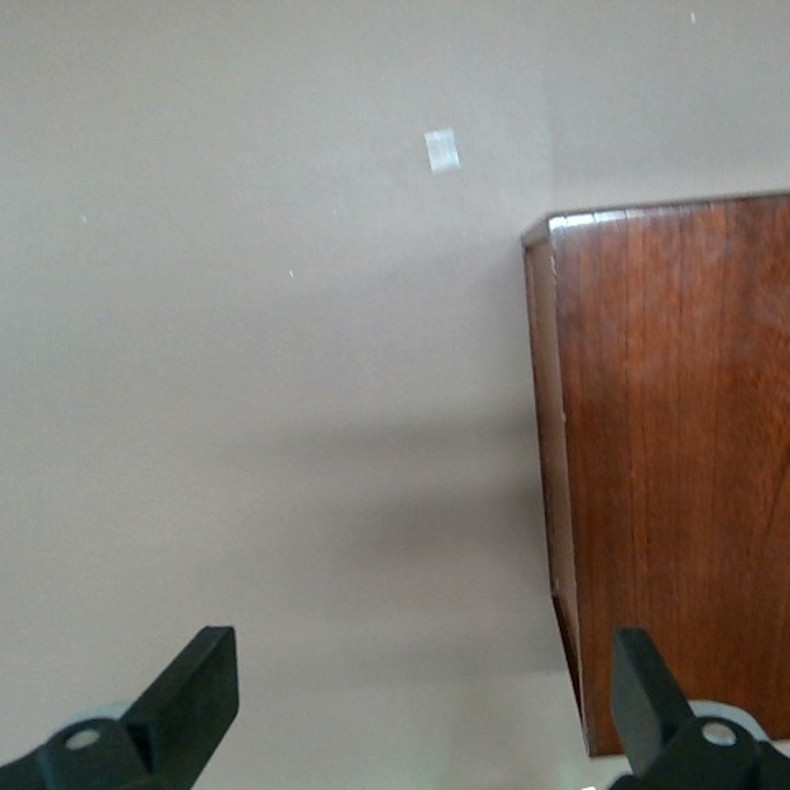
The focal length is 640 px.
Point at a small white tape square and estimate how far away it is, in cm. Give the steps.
Position in the image: (440, 144)
Endpoints: (438, 130), (446, 170)
Apparent size = √((446 − 438)² + (170 − 130)²) = 41 px
True size ≈ 3.3 cm
Distance = focal length × true size / apparent size = 640 × 3.3 / 41 = 51.5 cm
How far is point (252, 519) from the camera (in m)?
0.594
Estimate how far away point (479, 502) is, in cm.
59.2
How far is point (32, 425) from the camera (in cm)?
57.7
